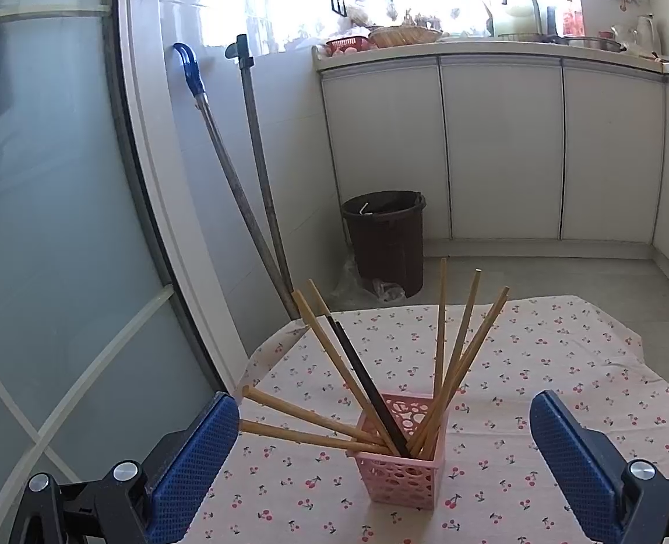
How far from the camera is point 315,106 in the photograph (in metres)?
1.095

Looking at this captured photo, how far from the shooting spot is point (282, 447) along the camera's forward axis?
396mm

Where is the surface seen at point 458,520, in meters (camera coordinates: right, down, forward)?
(0.111, 0.237, 0.266)

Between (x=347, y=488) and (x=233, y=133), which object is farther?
(x=233, y=133)

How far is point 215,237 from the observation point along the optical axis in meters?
0.656

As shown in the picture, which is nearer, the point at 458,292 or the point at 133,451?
the point at 133,451

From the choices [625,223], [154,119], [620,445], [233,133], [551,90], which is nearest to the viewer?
[620,445]

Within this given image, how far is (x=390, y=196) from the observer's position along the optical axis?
46.64 inches

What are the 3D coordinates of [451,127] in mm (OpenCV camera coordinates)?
(362, -472, 1054)

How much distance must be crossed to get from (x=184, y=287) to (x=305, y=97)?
2.710 ft

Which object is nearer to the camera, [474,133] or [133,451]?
[133,451]

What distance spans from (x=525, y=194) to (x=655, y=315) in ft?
1.947

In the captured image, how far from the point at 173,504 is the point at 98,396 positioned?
1.028 ft

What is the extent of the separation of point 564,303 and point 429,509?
16.29 inches

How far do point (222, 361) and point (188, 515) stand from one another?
453 mm

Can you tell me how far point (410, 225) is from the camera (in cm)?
101.0

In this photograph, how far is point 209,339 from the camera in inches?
18.72

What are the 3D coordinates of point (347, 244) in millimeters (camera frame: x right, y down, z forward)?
(48, -103, 1351)

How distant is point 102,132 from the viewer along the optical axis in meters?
0.316

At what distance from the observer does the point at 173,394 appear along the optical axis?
410 mm

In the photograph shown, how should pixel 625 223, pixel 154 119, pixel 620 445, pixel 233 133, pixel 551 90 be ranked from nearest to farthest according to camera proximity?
pixel 620 445, pixel 154 119, pixel 233 133, pixel 551 90, pixel 625 223

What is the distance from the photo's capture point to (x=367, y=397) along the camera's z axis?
294mm

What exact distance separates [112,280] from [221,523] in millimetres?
287
